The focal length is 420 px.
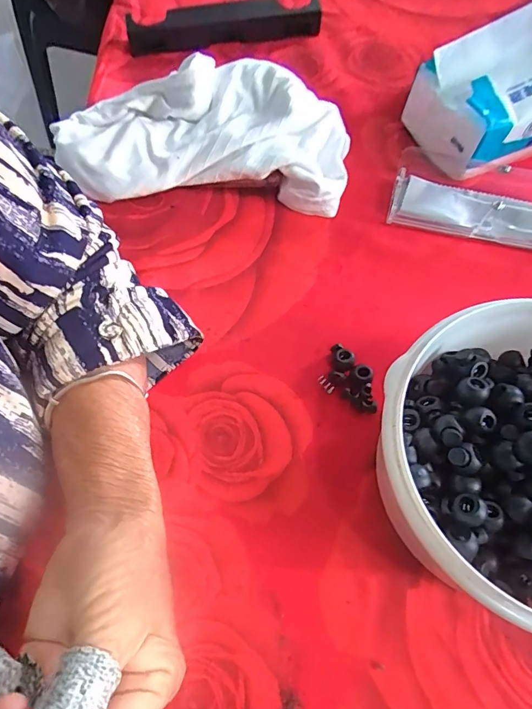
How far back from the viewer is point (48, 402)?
23.3 cm

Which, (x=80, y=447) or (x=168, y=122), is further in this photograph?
(x=168, y=122)

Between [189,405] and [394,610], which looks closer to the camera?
[394,610]

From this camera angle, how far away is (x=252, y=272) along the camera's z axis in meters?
0.34

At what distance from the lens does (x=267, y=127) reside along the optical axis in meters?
0.35

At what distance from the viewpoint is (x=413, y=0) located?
1.650 ft

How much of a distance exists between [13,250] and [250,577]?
20.9 cm

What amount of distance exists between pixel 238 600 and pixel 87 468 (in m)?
0.11

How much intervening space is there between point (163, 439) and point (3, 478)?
0.09 meters

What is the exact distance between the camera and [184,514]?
0.811 feet

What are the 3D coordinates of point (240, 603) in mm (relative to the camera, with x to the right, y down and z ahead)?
(-15, 143, 225)

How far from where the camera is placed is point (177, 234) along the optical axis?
1.153 ft

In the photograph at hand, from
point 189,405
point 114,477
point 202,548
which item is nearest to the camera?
point 114,477

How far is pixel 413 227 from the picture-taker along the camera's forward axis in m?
0.35

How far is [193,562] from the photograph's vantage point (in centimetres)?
23.4

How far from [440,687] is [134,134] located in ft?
1.40

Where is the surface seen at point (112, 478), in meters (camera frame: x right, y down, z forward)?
(-0.082, 0.067, 0.214)

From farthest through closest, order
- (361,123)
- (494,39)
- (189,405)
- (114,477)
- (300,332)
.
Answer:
(361,123) > (494,39) > (300,332) > (189,405) > (114,477)

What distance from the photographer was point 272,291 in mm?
330

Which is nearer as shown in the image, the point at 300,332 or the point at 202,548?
the point at 202,548

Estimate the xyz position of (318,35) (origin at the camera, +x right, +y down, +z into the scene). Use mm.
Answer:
(55, -334, 496)

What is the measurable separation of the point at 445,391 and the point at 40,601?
0.23 m

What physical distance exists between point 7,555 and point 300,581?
16.0cm
